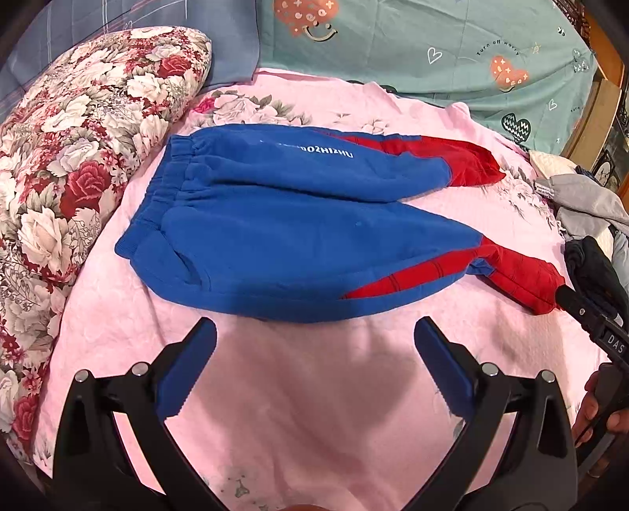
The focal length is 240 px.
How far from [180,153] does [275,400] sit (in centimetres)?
30.8

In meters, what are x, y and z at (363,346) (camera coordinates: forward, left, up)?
(0.189, -0.042, -0.081)

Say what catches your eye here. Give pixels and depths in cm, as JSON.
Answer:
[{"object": "pink bed", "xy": [314, 412], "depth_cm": 14.9}]

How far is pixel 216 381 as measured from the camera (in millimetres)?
154

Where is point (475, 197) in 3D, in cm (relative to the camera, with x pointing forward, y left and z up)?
(35.1, -28.5, 9.3)

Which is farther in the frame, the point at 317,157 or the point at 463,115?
the point at 463,115

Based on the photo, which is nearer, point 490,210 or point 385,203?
point 385,203

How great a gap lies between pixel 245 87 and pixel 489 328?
59.9 cm

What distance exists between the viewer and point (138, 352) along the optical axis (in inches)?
6.05

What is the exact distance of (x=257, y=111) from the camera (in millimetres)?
374

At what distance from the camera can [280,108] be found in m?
0.392

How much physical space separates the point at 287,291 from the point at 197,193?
16.0cm

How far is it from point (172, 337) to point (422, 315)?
0.231 m

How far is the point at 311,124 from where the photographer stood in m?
0.383

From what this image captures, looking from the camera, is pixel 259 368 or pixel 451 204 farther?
pixel 451 204

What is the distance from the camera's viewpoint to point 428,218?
10.87 inches

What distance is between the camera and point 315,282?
0.192 metres

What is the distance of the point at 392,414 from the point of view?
15.0 centimetres
